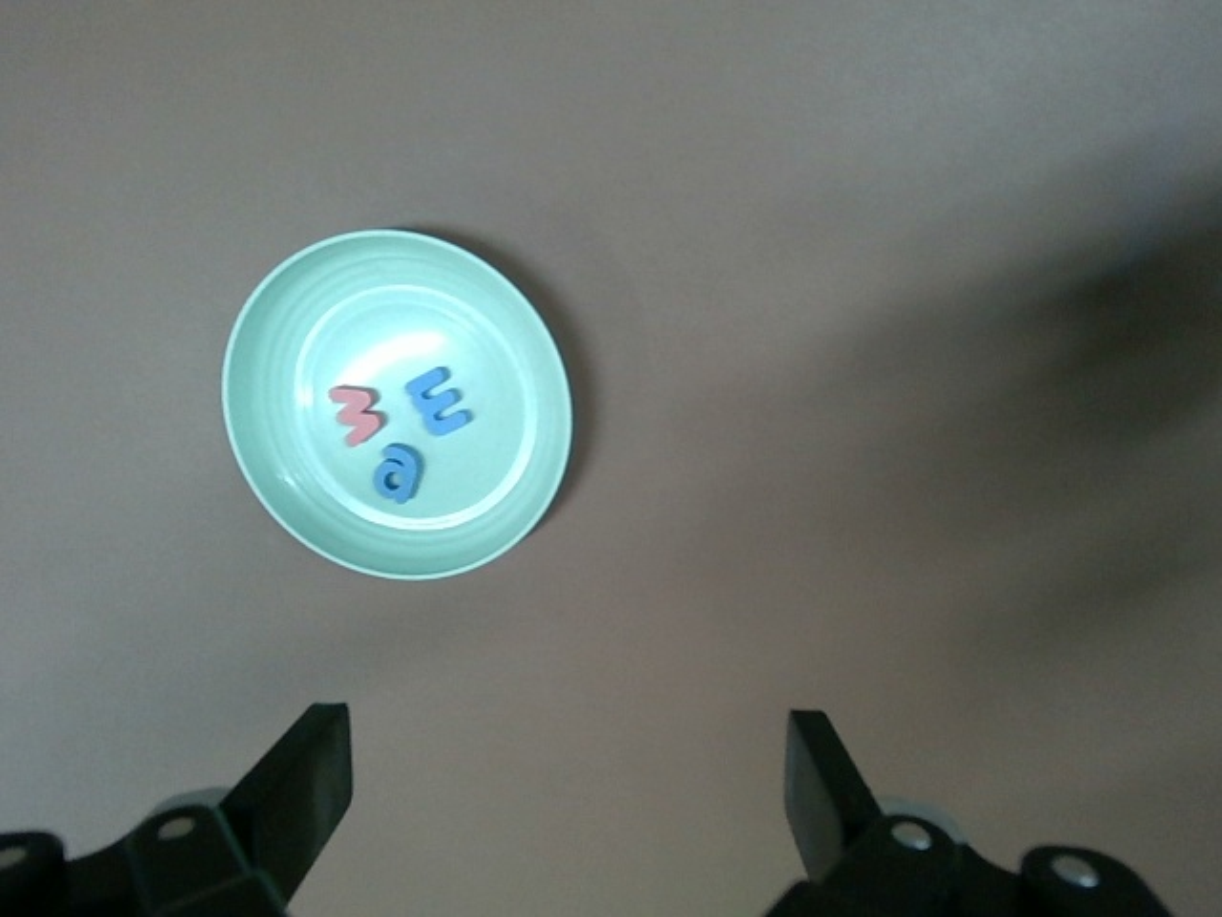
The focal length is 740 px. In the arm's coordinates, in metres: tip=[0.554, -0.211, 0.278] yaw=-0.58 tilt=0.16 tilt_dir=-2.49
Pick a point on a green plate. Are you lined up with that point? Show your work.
Green plate: at (396, 386)
Going straight down, the gripper lands at: (625, 455)
Offset right in the picture ≈ -0.133 m
Offset up in the picture ≈ 0.043 m
Picture right, in the arm's axes = (cos(yaw), sin(yaw)) = (cos(-0.58), sin(-0.58)) = (0.836, -0.548)
Picture up, in the arm's axes = (-sin(yaw), cos(yaw)) = (0.548, 0.836)
Move = offset right * picture right + offset up * picture up = -0.133 * (0.836, -0.548) + 0.043 * (0.548, 0.836) = (-0.088, 0.109) m
Target = tip + move = (0.554, -0.211) + (-0.088, 0.109) = (0.466, -0.102) m
Length of the move = sqrt((-0.088)^2 + 0.109^2) = 0.140 m
Lined up (within 0.02 m)? 0.140 >= 0.02, so no
